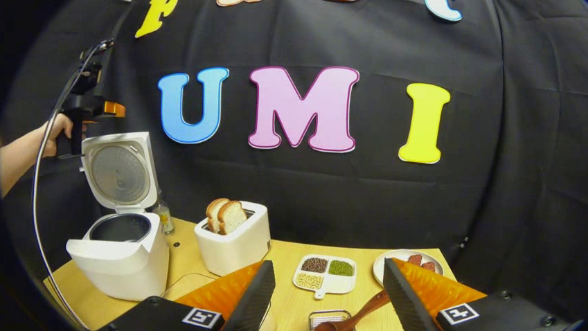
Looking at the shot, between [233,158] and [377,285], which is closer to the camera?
[377,285]

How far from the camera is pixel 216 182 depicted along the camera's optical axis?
802mm

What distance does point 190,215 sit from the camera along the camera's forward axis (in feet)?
2.824

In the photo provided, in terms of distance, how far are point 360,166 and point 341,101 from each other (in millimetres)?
248

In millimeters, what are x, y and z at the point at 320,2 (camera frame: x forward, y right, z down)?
(587, 63, -666)

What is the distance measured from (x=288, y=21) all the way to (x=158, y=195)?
0.804 meters

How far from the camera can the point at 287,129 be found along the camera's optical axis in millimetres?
713

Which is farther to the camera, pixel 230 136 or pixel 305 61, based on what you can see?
pixel 230 136

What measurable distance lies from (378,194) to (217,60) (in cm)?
79.3

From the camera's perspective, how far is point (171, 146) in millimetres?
790

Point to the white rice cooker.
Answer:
(118,253)

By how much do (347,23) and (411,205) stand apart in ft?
2.529

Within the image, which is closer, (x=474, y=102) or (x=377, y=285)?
(x=377, y=285)

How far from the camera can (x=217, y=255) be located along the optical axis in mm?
468

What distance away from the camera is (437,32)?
1.778ft

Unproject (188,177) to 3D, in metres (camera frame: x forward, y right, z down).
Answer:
(0.815, -0.423, 0.054)

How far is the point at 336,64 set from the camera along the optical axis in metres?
0.639

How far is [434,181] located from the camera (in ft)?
2.212
